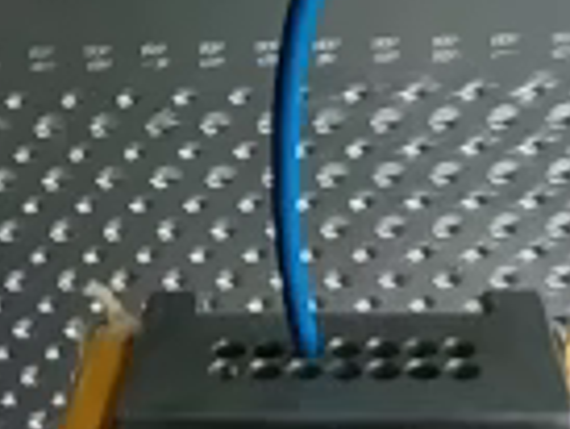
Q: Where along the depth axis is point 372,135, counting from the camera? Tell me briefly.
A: It's about 43.3 centimeters away.
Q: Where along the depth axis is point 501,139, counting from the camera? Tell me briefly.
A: It's about 42.8 centimeters away.
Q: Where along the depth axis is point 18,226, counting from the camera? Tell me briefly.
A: It's about 46.5 centimeters away.
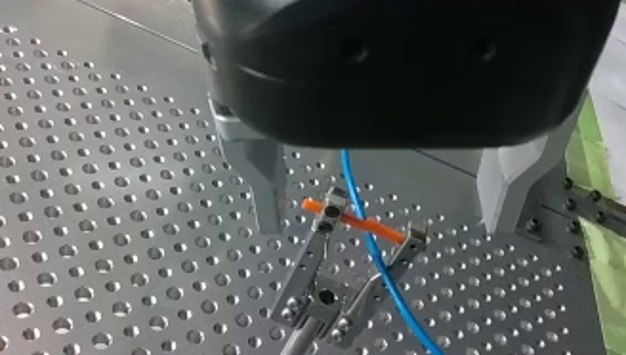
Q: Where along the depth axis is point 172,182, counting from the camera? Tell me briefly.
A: It's about 37.5 centimeters away.
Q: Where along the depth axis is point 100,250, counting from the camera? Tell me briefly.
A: It's about 32.4 centimeters away.
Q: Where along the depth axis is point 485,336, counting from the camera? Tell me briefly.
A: It's about 36.9 centimeters away.
